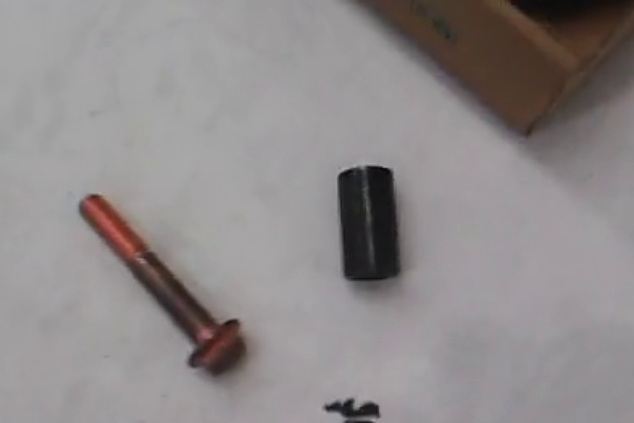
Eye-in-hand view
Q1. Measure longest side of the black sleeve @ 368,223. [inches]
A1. My estimate is 1.4 inches.

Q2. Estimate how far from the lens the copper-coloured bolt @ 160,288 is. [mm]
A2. Looks like 240 millimeters.

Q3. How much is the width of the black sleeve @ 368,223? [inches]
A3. That'd be about 0.7 inches.

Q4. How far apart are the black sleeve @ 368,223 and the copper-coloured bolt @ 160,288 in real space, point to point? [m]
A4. Best guess: 0.066 meters.

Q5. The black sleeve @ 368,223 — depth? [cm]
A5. Roughly 24.0 centimeters.

